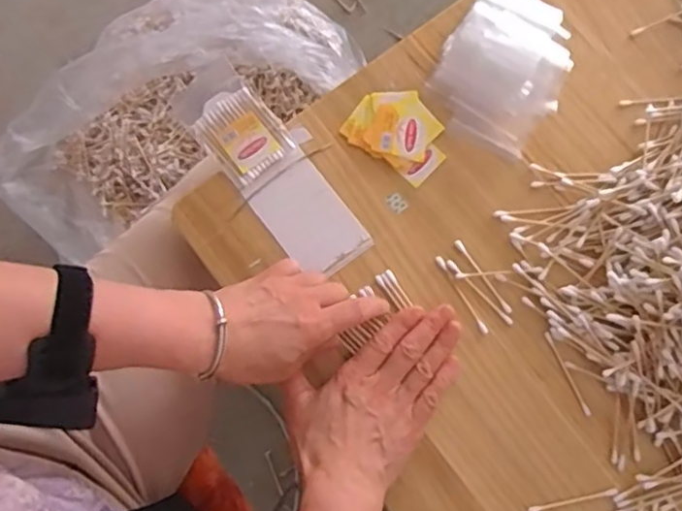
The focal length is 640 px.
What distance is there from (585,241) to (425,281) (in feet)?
0.429

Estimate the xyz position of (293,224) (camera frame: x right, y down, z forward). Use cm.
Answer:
(-3.8, -2.6, 51.8)

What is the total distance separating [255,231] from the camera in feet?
1.706

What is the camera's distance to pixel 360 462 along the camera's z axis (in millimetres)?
447

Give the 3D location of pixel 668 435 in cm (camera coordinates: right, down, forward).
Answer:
(24.3, 13.3, 46.9)

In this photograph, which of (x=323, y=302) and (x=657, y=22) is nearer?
(x=323, y=302)

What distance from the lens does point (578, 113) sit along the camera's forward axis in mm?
516

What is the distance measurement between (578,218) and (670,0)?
220 millimetres

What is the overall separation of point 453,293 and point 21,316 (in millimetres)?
297

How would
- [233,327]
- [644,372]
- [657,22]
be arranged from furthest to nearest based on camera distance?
[657,22] → [644,372] → [233,327]

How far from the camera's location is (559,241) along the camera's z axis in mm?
501

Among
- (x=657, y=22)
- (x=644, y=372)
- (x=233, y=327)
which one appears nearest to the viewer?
(x=233, y=327)

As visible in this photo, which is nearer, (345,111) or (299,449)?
(299,449)

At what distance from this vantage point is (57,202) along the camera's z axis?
909mm

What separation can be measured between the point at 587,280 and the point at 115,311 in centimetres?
34.4

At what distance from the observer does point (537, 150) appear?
51.5 cm

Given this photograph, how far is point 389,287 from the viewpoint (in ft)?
1.651

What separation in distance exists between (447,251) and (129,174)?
1.815ft

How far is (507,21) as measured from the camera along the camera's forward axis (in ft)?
1.651

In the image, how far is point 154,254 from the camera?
1.786 ft

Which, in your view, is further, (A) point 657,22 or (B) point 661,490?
(A) point 657,22

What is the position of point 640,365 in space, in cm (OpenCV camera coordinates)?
(22.6, 8.2, 47.6)

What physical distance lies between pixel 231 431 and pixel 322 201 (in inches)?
20.25
